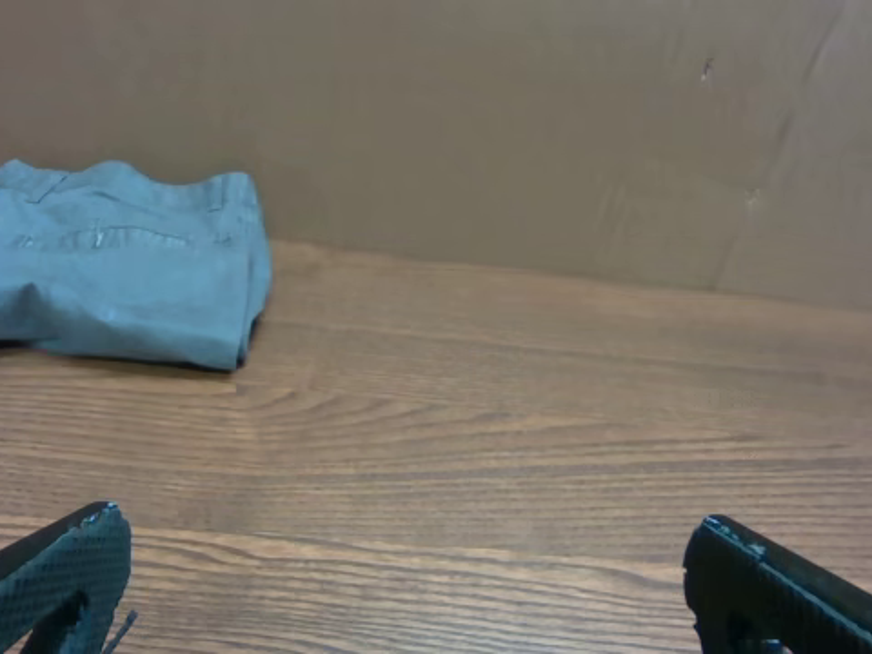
How far forward of the tool tip is the denim, along the tool axis? Round it. 33 cm
Which way is the denim from the gripper, left or right? left
